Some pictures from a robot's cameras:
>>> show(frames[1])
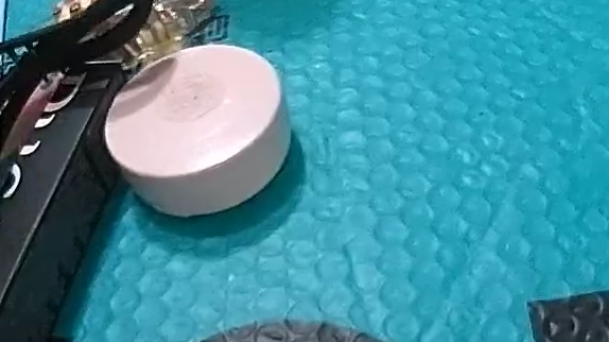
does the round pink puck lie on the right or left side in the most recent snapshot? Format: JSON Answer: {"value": "left"}
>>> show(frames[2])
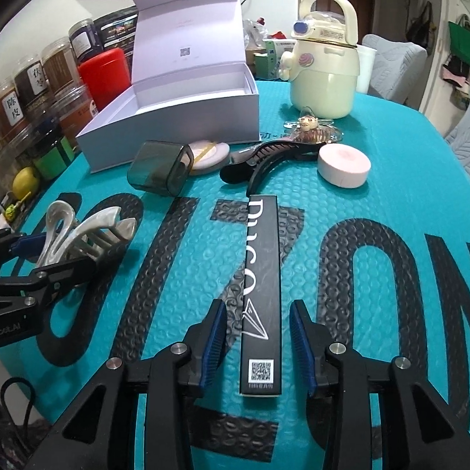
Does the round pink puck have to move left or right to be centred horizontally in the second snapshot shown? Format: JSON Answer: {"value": "left"}
